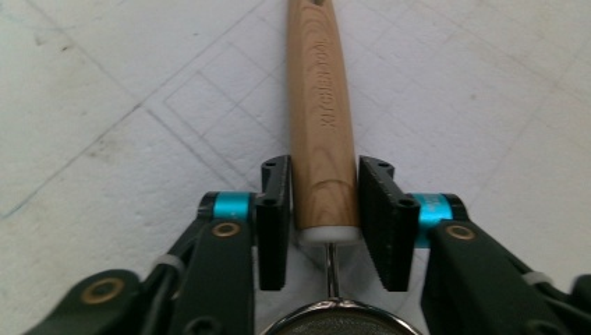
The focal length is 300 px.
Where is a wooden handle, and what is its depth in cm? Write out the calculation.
Pixel: (321, 105)
Edges: (291, 123), (350, 118)
Span in the image = √((350 − 291)² + (123 − 118)²) = 59 px
Physical span ≈ 1.9 cm
Distance from the camera = focal length × physical span ÷ span in the image = 300 × 1.9 ÷ 59 = 9.7 cm
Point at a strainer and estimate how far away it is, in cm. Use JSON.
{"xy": [342, 316], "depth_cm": 7.6}
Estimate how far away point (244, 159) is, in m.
0.119
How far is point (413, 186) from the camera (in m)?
0.116
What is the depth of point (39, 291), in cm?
10.3
